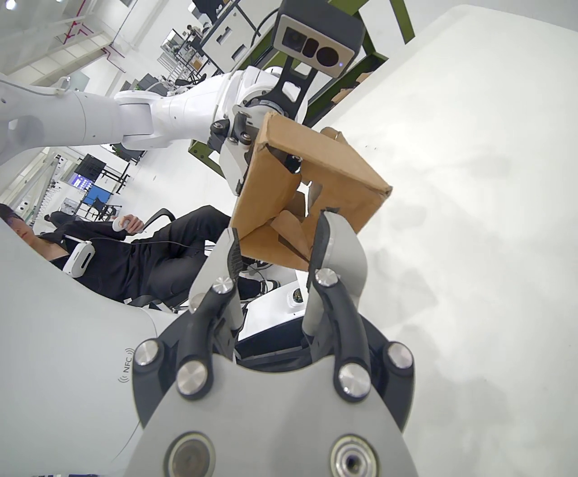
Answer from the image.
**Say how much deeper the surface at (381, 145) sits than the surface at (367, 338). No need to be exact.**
Approx. 0.35 meters.

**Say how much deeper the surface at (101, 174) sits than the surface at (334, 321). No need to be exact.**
Approx. 3.65 meters.

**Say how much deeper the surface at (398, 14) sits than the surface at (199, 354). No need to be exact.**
Approx. 0.40 meters.

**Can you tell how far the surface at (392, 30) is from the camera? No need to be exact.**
Approx. 1.54 meters.

